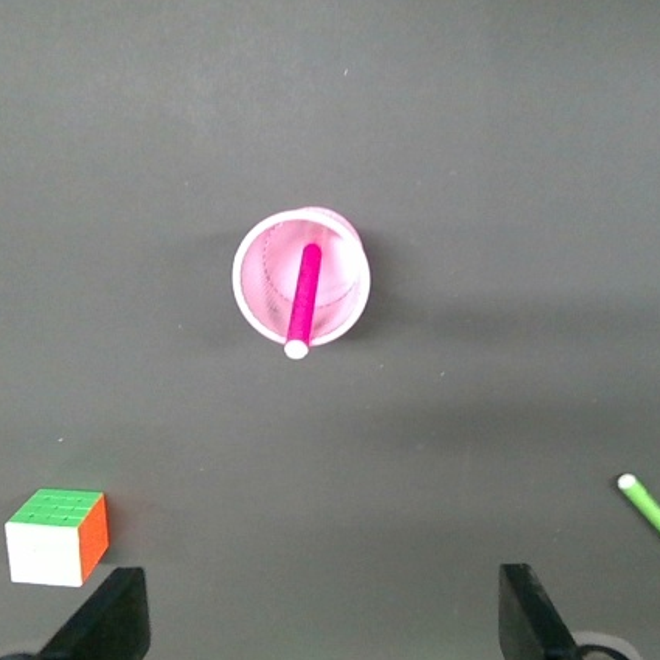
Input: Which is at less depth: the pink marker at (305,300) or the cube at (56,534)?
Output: The pink marker.
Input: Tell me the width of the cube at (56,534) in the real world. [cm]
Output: Around 8.5 centimetres.
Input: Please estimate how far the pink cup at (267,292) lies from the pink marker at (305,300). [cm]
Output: Around 6.8 centimetres.
